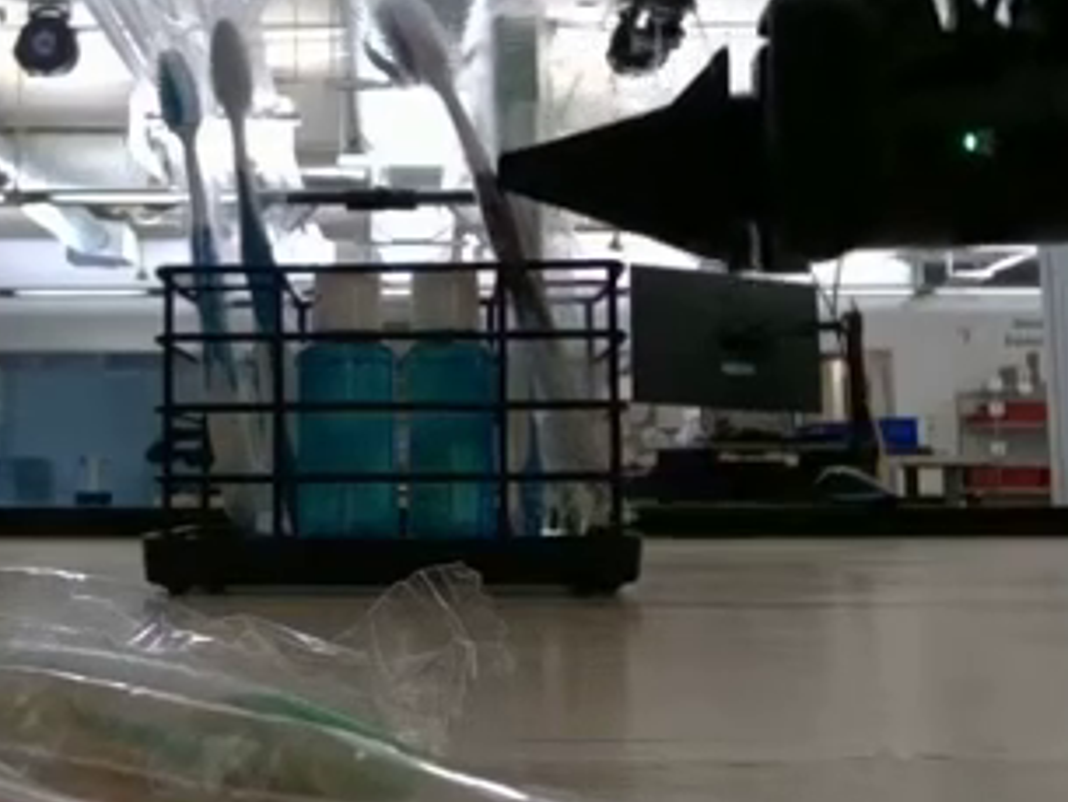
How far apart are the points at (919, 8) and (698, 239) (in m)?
0.088
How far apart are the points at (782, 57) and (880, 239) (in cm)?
9.8
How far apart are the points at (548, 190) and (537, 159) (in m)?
0.011
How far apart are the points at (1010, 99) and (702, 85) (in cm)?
8.3
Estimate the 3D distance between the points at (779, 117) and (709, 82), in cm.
6.1
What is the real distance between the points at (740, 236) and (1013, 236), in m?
0.119
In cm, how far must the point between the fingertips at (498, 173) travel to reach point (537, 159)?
1.6
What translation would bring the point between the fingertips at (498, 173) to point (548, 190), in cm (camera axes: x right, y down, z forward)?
1.4, 0.7, -1.2
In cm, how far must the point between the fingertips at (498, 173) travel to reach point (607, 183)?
3.8
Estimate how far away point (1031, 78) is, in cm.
31.8
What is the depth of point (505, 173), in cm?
36.6
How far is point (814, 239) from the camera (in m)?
0.268
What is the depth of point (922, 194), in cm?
32.3
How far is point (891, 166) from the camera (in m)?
0.322
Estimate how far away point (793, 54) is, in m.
0.264
